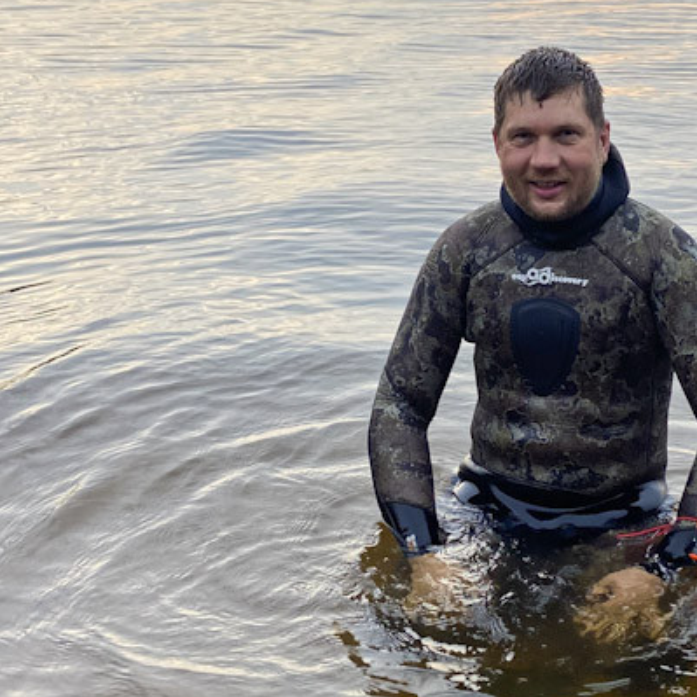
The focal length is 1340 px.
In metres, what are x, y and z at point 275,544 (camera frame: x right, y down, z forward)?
(-0.29, 0.80, 5.61)

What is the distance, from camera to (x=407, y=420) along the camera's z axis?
5.08 metres

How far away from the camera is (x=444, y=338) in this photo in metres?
5.09

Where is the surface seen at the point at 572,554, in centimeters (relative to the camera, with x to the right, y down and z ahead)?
(84, 78, 507)

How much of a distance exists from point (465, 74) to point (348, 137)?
4972mm

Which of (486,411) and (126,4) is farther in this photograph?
(126,4)

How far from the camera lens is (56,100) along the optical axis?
17337 millimetres

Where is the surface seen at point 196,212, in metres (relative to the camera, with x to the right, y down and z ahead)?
(-1.30, -1.17, 11.60)

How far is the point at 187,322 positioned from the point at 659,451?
4047 mm

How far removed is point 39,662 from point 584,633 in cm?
185

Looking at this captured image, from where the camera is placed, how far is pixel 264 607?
5.10 metres

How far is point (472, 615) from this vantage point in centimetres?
484

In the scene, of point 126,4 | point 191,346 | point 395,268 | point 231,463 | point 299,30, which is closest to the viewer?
point 231,463

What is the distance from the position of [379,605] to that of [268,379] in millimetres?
2604

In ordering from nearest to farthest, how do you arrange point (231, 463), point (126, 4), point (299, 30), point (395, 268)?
1. point (231, 463)
2. point (395, 268)
3. point (299, 30)
4. point (126, 4)

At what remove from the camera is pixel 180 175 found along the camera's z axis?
42.9 ft

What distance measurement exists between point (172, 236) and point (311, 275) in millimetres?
1610

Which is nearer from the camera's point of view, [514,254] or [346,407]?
[514,254]

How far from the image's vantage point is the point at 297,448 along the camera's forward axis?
659 centimetres

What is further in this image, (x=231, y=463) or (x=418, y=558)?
(x=231, y=463)

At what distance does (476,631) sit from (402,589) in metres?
0.45

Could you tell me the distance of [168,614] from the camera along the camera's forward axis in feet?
16.6

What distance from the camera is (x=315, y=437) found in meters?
6.70
